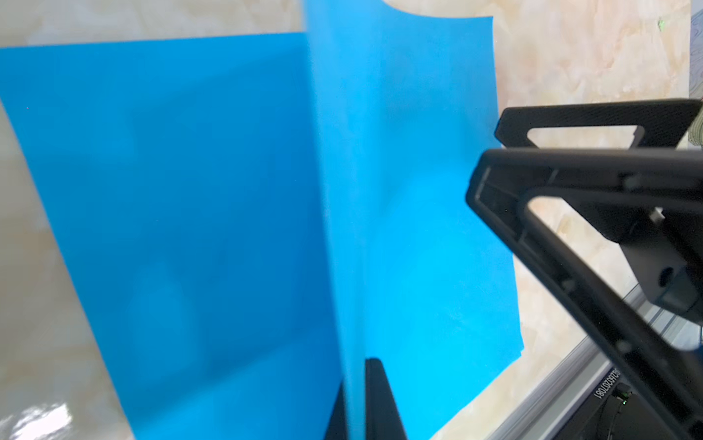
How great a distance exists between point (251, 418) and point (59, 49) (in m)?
0.124

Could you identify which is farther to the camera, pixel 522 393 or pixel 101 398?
pixel 522 393

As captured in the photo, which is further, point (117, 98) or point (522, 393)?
point (522, 393)

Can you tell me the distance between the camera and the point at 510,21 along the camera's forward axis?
0.175 m

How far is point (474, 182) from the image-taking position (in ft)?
0.274

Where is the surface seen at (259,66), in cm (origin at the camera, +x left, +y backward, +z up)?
(3.1, -11.2, 5.0)

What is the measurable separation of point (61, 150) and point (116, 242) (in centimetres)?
2.7

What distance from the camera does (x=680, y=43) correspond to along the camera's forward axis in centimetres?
31.3

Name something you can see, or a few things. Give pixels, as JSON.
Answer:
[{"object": "blue sheet", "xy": [332, 157]}]

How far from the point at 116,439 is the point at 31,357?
0.034 metres

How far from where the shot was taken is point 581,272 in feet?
0.252

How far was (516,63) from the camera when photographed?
0.601 feet

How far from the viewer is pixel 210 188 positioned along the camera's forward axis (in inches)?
4.35

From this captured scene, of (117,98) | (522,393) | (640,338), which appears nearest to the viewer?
(640,338)

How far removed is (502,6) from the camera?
0.561 feet

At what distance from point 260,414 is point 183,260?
63 mm

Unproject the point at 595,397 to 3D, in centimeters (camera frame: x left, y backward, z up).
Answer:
(-20.7, -28.4, -14.0)

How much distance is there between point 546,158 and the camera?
0.074 meters
